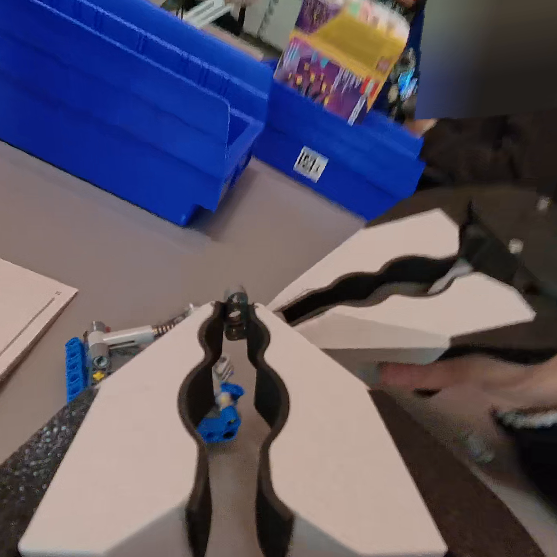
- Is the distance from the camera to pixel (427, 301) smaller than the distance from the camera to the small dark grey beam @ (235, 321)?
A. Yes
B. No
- B
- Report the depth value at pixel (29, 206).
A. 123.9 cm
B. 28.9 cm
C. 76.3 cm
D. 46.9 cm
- B
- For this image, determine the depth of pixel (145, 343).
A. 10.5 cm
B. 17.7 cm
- B
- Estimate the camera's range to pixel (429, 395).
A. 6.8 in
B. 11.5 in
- B
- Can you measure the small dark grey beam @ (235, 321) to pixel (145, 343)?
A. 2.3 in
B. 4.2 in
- A
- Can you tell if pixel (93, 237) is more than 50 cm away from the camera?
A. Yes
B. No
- B
